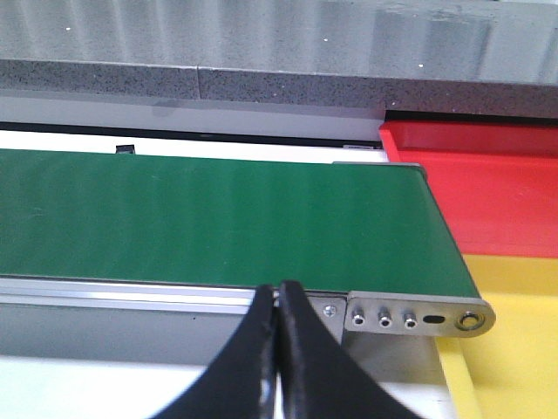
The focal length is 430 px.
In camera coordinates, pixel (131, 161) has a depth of 358 mm.
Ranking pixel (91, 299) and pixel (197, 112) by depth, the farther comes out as pixel (197, 112).
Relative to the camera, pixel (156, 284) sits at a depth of 244 mm.
